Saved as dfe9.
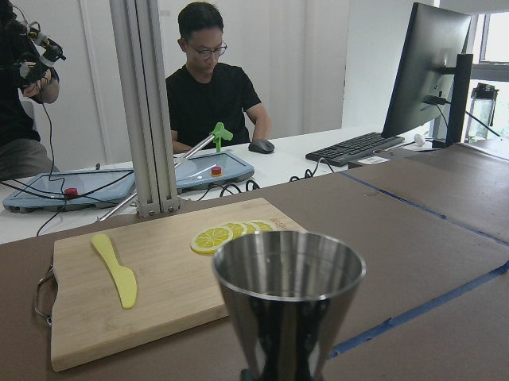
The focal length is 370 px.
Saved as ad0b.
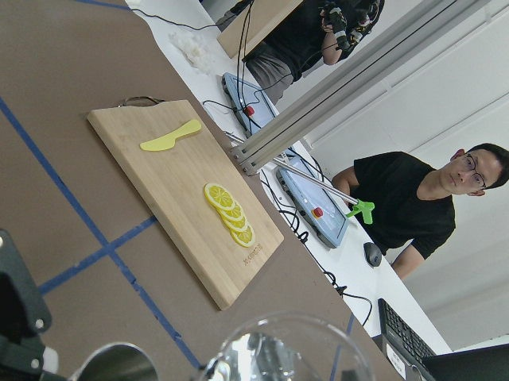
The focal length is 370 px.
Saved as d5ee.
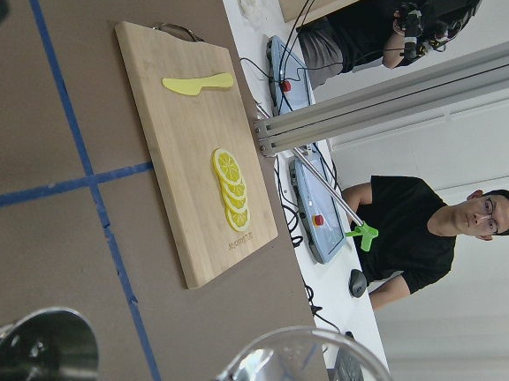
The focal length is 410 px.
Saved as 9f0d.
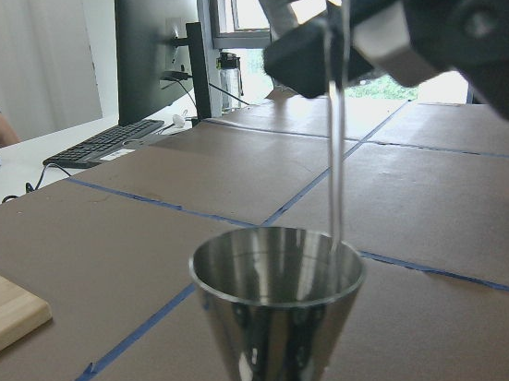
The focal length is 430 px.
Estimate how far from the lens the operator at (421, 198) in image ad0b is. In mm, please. about 1607 millimeters
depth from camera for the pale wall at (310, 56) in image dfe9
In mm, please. about 2497 millimeters
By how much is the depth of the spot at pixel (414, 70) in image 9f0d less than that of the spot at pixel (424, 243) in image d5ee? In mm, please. 1577 millimeters
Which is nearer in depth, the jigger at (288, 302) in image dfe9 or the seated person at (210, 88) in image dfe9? the jigger
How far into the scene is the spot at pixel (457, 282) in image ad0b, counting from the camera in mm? about 2466 millimeters
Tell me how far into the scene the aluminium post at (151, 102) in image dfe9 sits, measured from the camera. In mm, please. about 555 millimeters
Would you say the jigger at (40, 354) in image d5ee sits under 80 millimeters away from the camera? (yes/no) no
